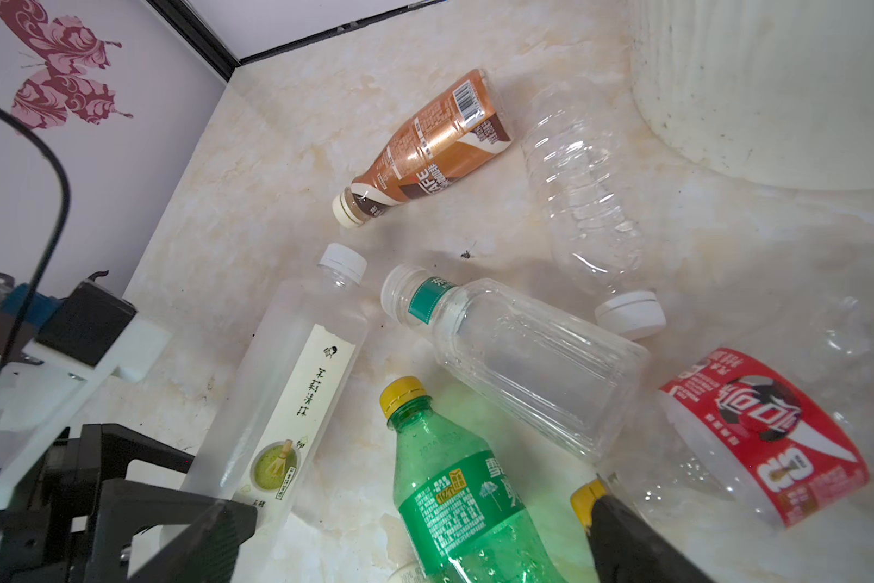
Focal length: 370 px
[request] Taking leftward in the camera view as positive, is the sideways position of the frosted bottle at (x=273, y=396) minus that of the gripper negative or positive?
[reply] Positive.
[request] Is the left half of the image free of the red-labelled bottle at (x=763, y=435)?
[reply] Yes.
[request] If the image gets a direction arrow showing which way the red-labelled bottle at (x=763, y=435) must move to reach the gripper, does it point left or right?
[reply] Left.
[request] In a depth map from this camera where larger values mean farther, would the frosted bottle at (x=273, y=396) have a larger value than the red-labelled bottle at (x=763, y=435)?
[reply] Yes.
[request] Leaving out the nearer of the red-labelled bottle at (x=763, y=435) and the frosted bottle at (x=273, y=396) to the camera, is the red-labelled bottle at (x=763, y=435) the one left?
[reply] No.
